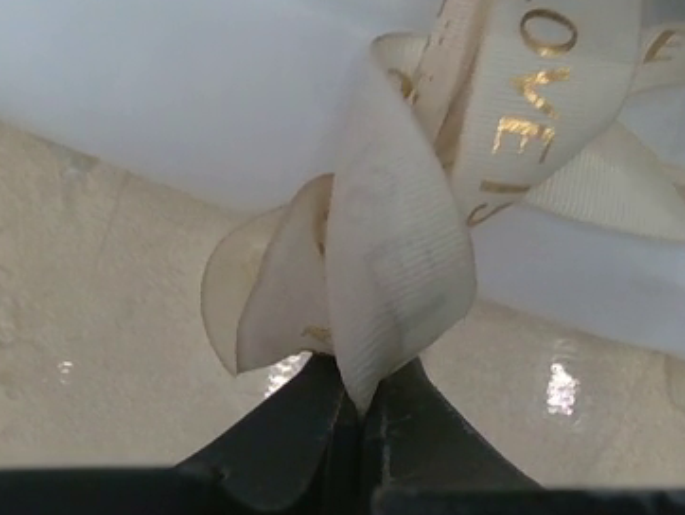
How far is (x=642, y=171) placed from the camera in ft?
0.433

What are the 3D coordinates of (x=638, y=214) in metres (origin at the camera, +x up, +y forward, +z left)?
(0.008, 0.133, -0.055)

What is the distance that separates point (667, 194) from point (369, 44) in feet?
0.204

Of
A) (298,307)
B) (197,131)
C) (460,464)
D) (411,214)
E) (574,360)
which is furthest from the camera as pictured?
(574,360)

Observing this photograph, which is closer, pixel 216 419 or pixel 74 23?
pixel 74 23

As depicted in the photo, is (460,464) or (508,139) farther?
(508,139)

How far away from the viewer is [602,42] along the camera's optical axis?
119 mm

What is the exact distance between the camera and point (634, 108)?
0.453 ft

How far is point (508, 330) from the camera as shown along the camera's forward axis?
0.661ft

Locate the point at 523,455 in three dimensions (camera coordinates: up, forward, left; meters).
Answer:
(-0.057, 0.211, -0.052)

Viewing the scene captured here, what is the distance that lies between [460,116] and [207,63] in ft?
0.164

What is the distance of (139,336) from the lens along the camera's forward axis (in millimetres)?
211

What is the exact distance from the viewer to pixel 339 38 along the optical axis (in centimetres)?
13.1

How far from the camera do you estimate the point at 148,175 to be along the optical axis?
0.528 feet

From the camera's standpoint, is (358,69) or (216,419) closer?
(358,69)

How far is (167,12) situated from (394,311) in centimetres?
7.2

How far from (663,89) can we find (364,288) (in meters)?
0.077

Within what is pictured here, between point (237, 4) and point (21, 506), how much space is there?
0.367ft

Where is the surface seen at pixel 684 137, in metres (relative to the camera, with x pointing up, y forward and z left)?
(0.024, 0.140, -0.068)

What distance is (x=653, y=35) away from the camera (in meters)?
0.123

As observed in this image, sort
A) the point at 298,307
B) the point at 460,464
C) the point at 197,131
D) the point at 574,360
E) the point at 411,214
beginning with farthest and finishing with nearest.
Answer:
the point at 574,360
the point at 197,131
the point at 298,307
the point at 411,214
the point at 460,464

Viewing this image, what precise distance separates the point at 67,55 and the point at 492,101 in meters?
0.082

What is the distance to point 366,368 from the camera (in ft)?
0.356
